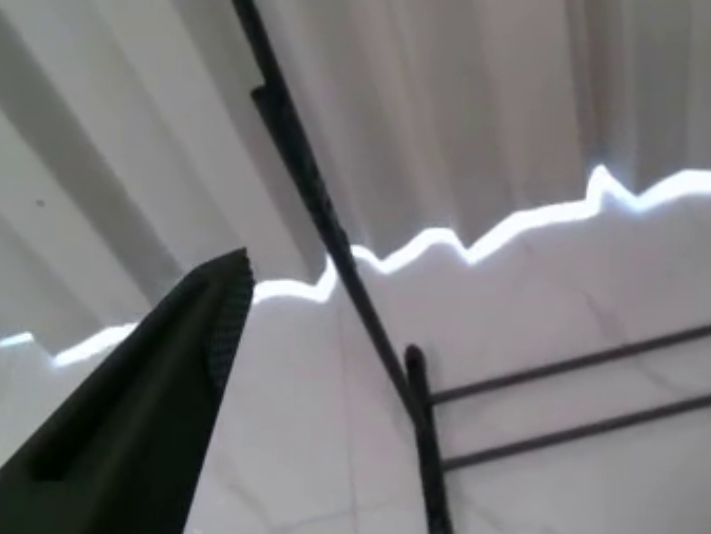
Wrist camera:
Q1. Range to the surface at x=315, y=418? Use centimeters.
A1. About 133 centimeters from the camera.

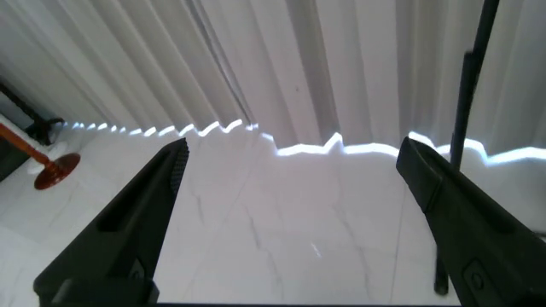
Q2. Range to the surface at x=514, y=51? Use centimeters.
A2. About 89 centimeters from the camera.

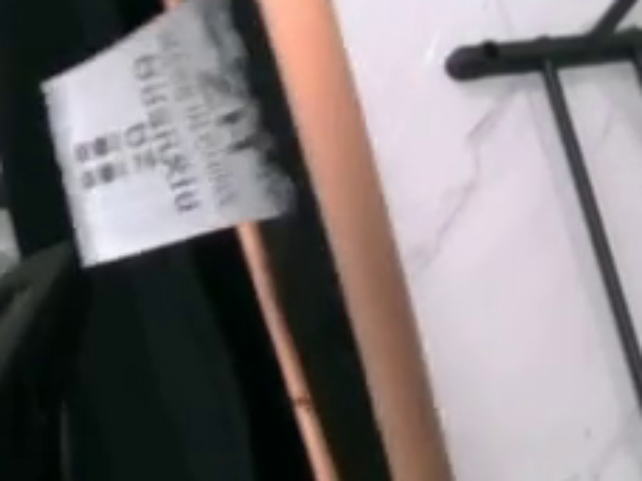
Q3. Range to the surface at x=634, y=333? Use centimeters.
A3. About 117 centimeters from the camera.

